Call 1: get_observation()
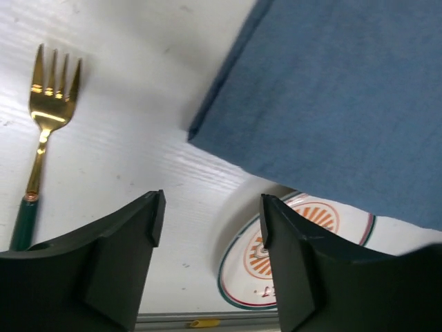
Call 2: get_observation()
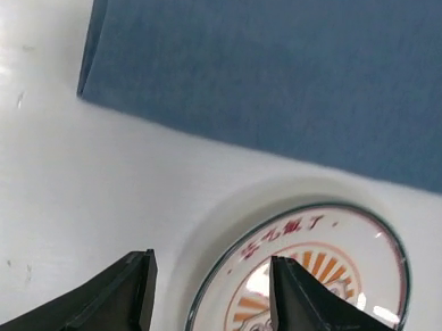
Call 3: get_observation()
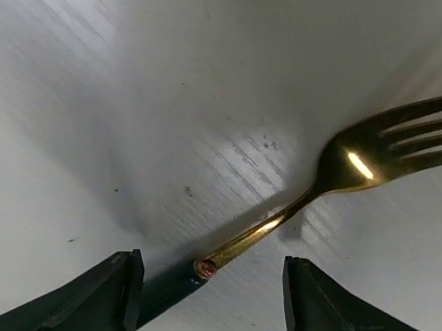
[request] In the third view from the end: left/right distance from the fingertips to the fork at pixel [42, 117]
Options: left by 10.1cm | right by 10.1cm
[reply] left by 10.1cm
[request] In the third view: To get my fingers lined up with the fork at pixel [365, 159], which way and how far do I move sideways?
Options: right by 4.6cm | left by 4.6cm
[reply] right by 4.6cm
